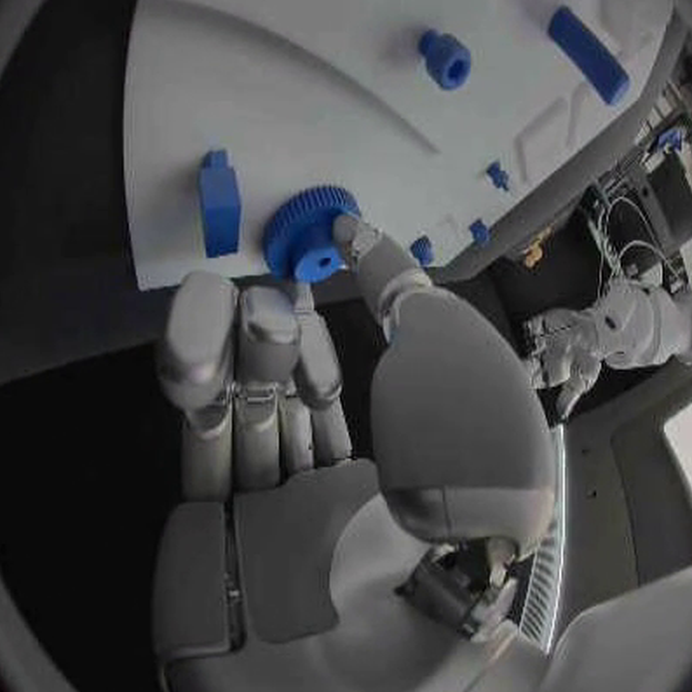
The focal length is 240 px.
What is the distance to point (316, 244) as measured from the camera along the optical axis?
0.123m

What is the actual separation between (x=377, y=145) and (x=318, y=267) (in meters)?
0.065

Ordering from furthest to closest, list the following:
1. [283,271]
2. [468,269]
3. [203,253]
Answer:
[468,269] → [283,271] → [203,253]

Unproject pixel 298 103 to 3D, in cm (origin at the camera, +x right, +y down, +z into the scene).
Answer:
(-1.8, -7.0, 6.6)

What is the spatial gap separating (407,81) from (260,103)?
53 mm

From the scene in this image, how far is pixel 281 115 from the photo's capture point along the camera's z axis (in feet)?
0.222

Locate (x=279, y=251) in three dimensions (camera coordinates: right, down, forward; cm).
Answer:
(-3.8, -4.3, 12.7)

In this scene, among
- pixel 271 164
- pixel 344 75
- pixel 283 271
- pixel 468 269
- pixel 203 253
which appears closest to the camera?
pixel 344 75

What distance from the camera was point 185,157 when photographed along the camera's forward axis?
62mm

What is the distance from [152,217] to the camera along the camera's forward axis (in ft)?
0.239

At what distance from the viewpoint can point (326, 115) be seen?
75 millimetres

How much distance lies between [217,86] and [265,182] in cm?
4.4

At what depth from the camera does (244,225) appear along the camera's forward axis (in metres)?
0.107

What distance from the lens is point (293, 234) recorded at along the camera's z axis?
12.1 cm

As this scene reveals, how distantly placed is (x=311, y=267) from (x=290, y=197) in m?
0.036

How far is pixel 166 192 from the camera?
68 mm

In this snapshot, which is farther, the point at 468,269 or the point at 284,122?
the point at 468,269

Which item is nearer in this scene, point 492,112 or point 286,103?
point 286,103

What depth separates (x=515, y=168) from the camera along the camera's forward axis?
165 millimetres

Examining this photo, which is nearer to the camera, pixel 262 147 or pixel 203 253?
pixel 262 147

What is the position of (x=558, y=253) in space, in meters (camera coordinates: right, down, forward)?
(2.114, -0.703, 1.674)

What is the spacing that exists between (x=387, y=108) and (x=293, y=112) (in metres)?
0.043

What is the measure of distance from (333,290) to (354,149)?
0.153 m
